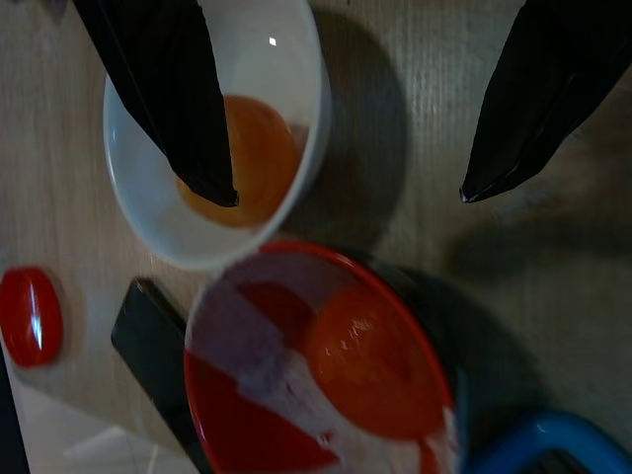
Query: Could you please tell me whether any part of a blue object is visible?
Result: Yes, at the bottom right.
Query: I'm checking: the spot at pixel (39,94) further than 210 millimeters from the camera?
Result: Yes
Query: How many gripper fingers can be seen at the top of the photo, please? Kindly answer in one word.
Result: Two
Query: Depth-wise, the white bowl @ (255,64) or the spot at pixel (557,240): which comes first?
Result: The spot at pixel (557,240)
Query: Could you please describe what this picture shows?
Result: A robot gripper's two dark fingers reach over a wooden surface holding a white bowl and a red-and-white bowl, each with a round orange-red item inside, along with a small shiny red object, a dark elongated object and part of something blue.
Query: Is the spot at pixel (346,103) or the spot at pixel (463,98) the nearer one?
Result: The spot at pixel (463,98)
